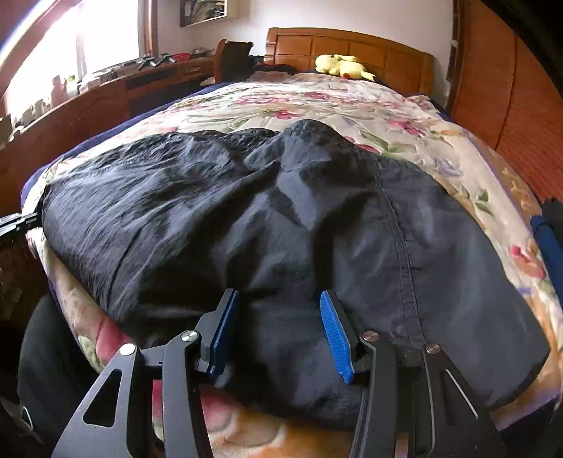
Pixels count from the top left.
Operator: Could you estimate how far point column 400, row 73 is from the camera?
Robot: approximately 1.137 metres
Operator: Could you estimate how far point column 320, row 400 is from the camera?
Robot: approximately 0.081 metres
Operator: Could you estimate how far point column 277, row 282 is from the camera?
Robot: approximately 0.122 metres
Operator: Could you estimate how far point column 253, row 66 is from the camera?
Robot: approximately 1.310 metres
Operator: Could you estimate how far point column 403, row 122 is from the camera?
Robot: approximately 0.570 metres
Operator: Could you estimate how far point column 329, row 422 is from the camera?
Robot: approximately 0.077 metres
